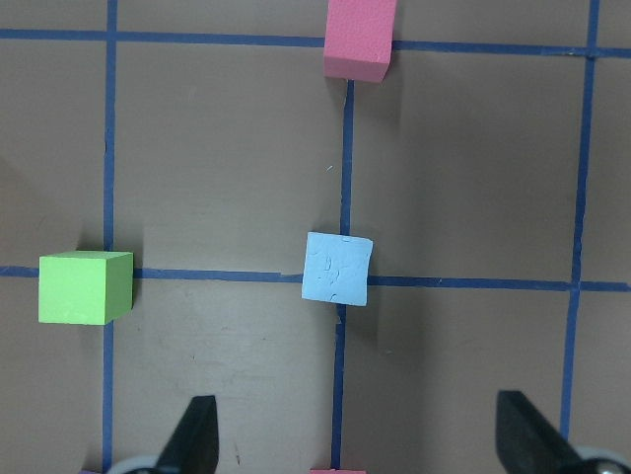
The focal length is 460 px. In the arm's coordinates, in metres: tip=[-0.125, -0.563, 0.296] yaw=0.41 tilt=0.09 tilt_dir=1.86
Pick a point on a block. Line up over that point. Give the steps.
Block: at (84, 283)
Going straight down, the gripper lands at: (331, 295)
Offset right in the picture: about -0.222 m
Offset up in the picture: about 0.015 m
Picture right, in the arm's axes = (cos(yaw), sin(yaw)) = (cos(0.41), sin(0.41)) = (0.917, 0.399)
Picture up, in the arm's axes = (-sin(yaw), cos(yaw)) = (-0.399, 0.917)
Move = offset right * picture right + offset up * picture up = -0.222 * (0.917, 0.399) + 0.015 * (-0.399, 0.917) = (-0.210, -0.075) m
Target = tip + move = (-0.125, -0.563) + (-0.210, -0.075) = (-0.335, -0.638) m
Distance to move = sqrt((-0.210)^2 + (-0.075)^2) = 0.223 m
Lined up before moving (within 0.02 m)? 0.223 >= 0.02, so no
